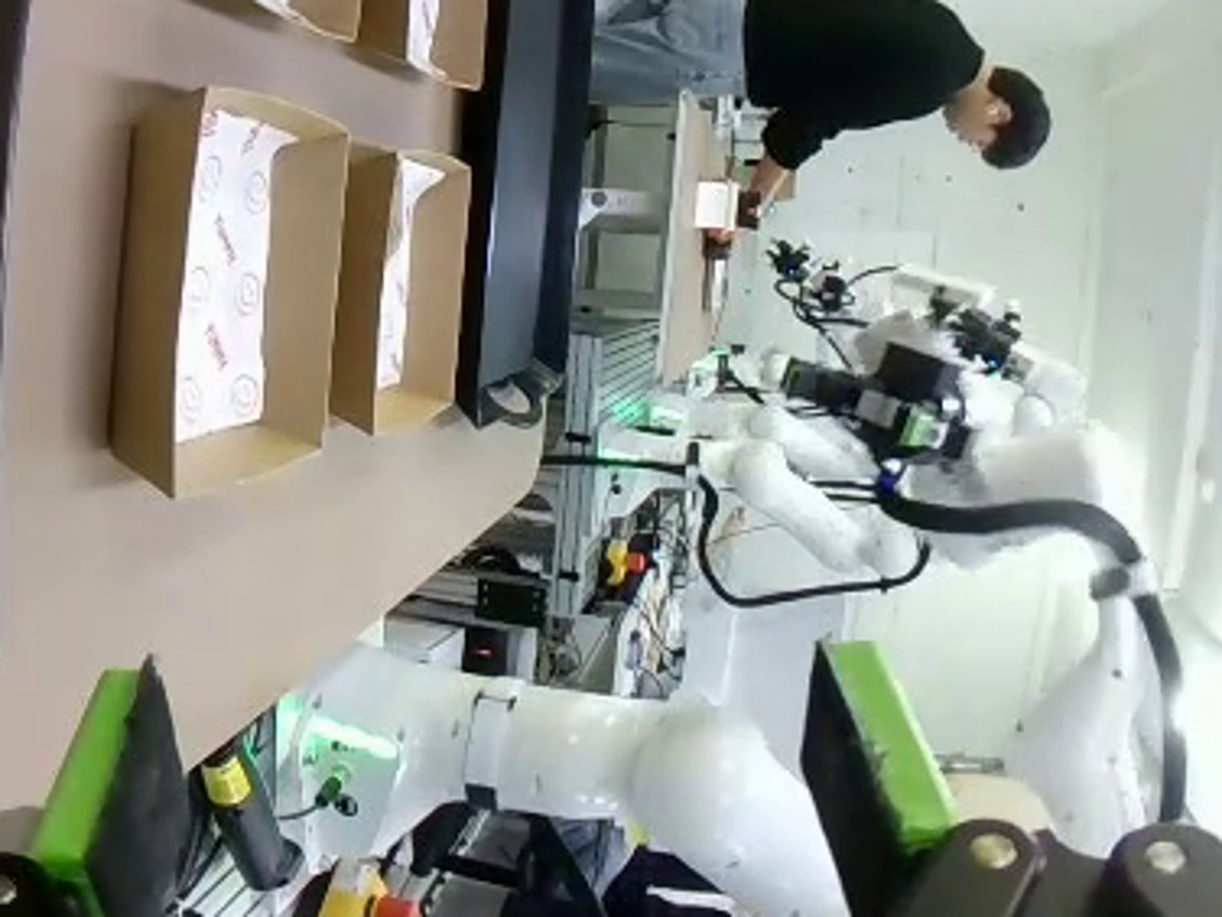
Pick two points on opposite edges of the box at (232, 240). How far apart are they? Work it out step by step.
Physical span ≈ 15.6 cm
Opposite edges: (215, 485), (243, 93)
Span in the image = √((243 − 215)² + (485 − 93)²) = 393 px
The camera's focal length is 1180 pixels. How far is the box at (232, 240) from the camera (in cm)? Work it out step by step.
Depth = focal length × physical span ÷ span in the image = 1180 × 15.6 ÷ 393 = 46.8 cm
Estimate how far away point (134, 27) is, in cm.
38.9
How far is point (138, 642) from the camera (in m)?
0.42
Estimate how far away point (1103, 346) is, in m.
4.30
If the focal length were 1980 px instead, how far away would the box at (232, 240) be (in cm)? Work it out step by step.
Depth = focal length × physical span ÷ span in the image = 1980 × 15.6 ÷ 393 = 78.6 cm
